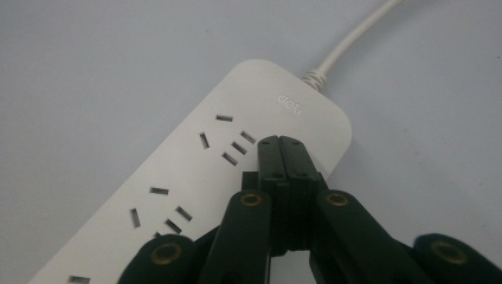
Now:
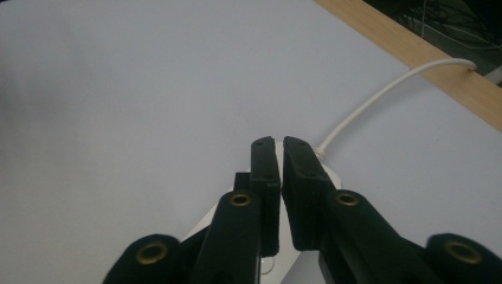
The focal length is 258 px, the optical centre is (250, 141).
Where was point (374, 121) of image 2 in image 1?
[404, 31]
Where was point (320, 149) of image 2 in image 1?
[319, 72]
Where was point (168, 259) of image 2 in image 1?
on the gripper
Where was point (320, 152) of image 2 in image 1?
[319, 76]
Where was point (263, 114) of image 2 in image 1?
[235, 21]
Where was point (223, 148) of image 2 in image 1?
[171, 74]
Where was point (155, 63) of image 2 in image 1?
out of view
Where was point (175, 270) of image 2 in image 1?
on the gripper
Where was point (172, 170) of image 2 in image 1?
[91, 110]
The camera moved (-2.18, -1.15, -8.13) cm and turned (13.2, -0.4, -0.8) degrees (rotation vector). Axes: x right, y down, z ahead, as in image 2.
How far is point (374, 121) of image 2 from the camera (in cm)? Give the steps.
Match in image 1: (404, 31)
Lens distortion: small
With the camera's turn undone = (404, 31) rotated by (-13.2, 0.4, 0.8) degrees = (397, 98)
Parallax in x = 397 - 374 = 23 px
Pixels from centre = 397 - 250 = 147 px
Depth = (focal length * move right - pixels from centre * move ahead) / parallax = (258 * (-2.18) - 147 * (-8.13)) / 23 = (-562.44 - (-1195.11)) / 23 = 632.67 / 23 = 27.5 cm
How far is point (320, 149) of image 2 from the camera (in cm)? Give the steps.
Match in image 1: (319, 72)
Lens distortion: small
With the camera's turn undone = (319, 72) rotated by (-13.2, 0.4, 0.8) degrees = (319, 134)
Parallax in y = 134 - 149 = -15 px
Pixels from centre = 134 - 141 = -7 px
Depth = (focal length * move down - pixels from centre * move ahead) / parallax = (258 * (-1.15) - (-7) * (-8.13)) / (-15) = (-296.7 - 56.91) / (-15) = -353.61 / (-15) = 23.6 cm
